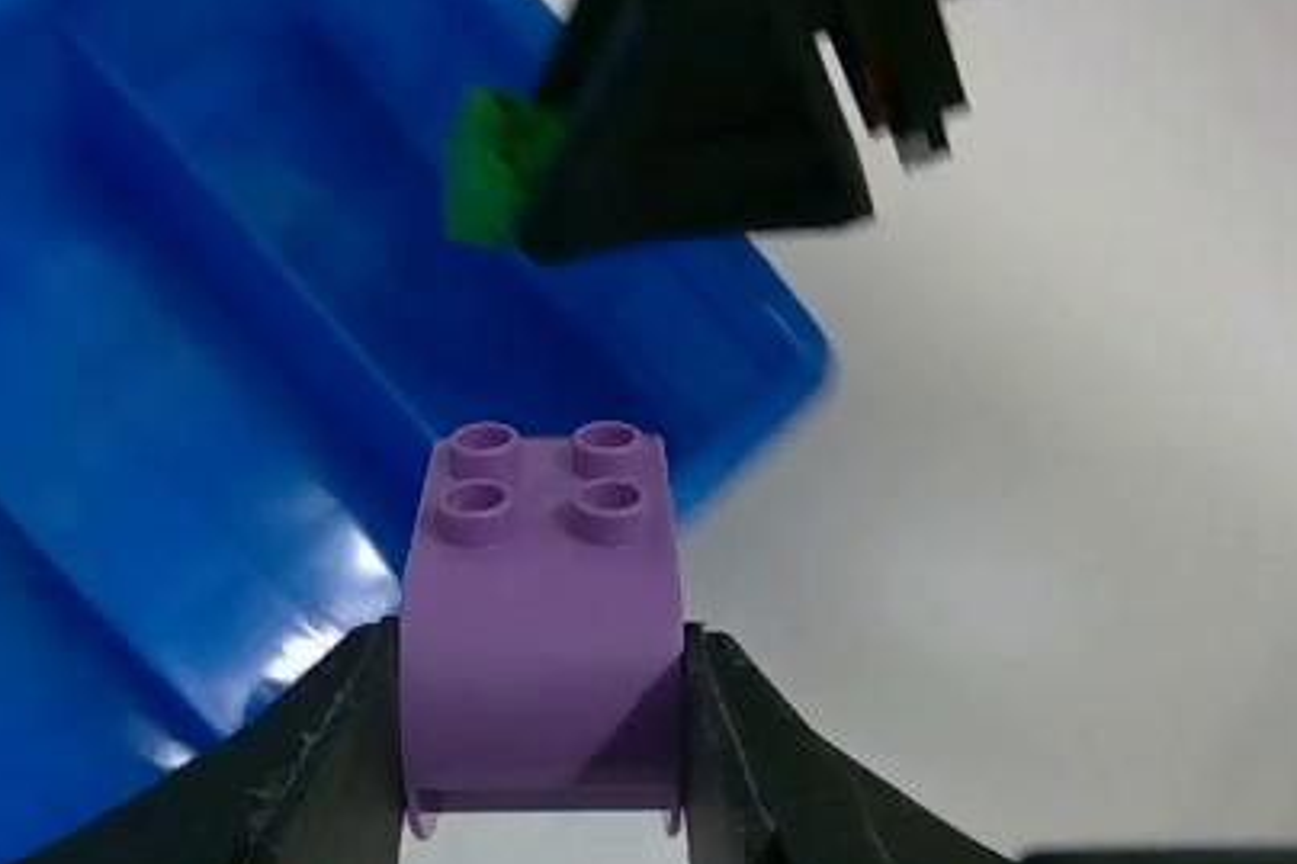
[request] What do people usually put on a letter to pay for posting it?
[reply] A postage stamp
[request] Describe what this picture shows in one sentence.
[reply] A dark gripper holds a purple toy brick with four studs near a blue plastic tray on a pale surface, while another dark gripper-like part is next to a green object above the tray.
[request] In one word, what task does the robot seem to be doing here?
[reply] Sorting
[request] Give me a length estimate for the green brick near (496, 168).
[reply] 3 centimeters.
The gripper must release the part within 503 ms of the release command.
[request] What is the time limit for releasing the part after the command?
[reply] 503 ms
